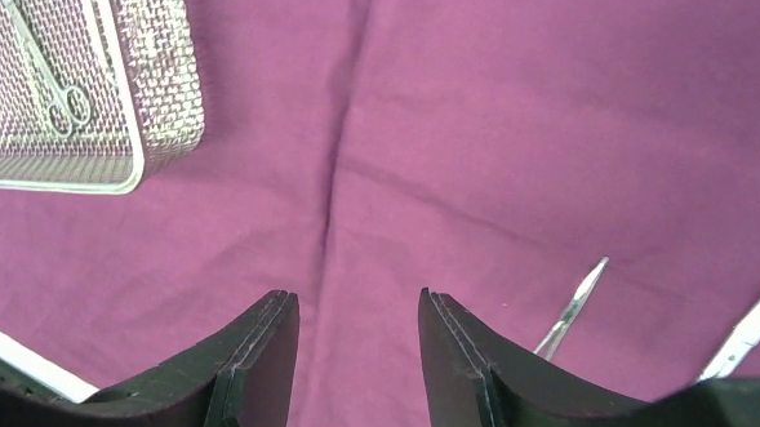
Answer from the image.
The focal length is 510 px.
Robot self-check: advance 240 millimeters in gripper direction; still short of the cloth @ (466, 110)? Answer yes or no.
no

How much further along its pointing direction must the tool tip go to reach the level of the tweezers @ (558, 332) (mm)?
About 54 millimeters.

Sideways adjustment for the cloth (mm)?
I'd say 57 millimeters to the right.

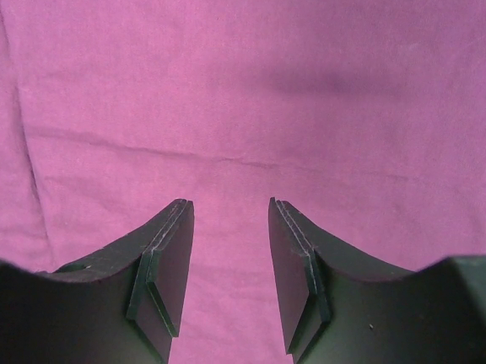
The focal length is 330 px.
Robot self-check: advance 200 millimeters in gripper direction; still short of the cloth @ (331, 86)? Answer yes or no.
no

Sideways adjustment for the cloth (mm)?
I'd say 69 millimeters to the right.

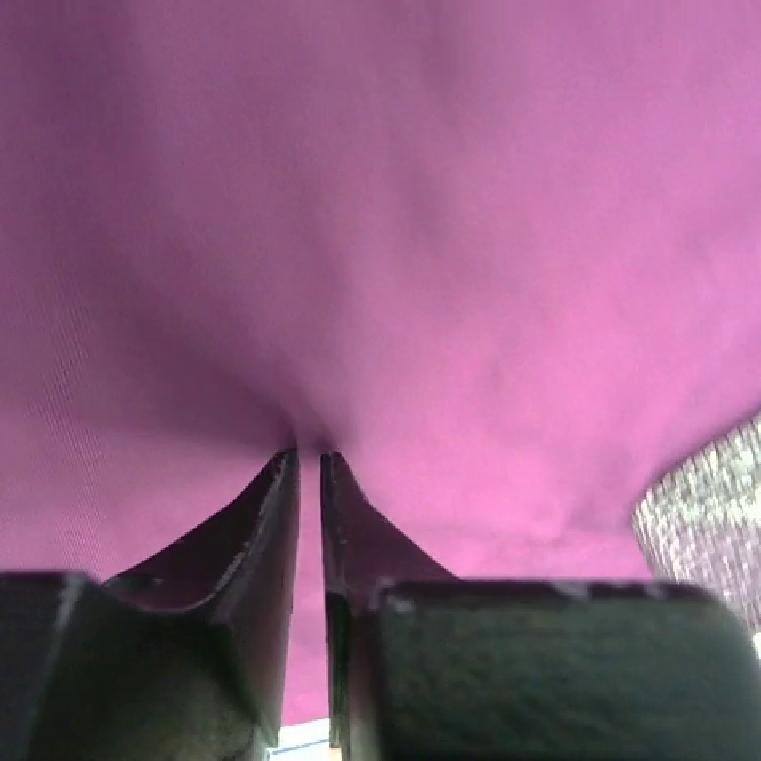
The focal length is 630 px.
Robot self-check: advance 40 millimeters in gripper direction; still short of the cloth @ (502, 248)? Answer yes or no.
no

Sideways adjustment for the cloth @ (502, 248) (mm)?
I'd say 38 millimeters to the right.

